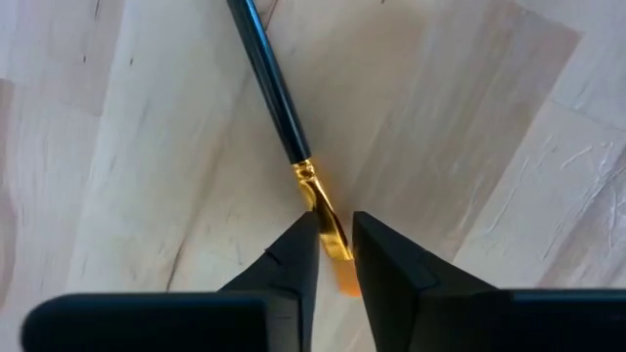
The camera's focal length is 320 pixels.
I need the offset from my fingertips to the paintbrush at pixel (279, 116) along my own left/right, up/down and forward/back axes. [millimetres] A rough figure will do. Shift 21 millimeters left, 37 millimeters up and 5 millimeters forward.
